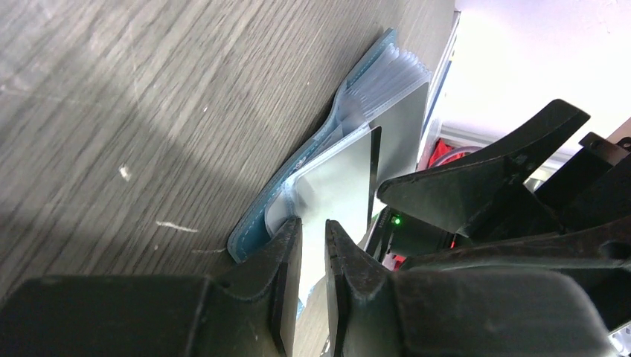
Q: Is the surface at [257, 169] at less than 20 centimetres from the camera? (yes/no)
A: yes
Q: Can you tell how far the surface at [109, 71] is from the camera in centimetres?
A: The surface at [109, 71] sits about 6.2 centimetres away.
Q: For the log: distance between the surface at [584, 214] and the surface at [109, 71] in centimetres?
A: About 20.6 centimetres.
Q: What's the depth of the surface at [51, 252] in this frame in centimetres?
A: Roughly 6.2 centimetres from the viewpoint.
Q: What's the distance from my viewpoint to the surface at [414, 41] in centimetres?
A: The surface at [414, 41] sits about 26.5 centimetres away.
Q: At what distance from the camera does the surface at [600, 164] appear in centimetres?
A: About 17.4 centimetres from the camera.
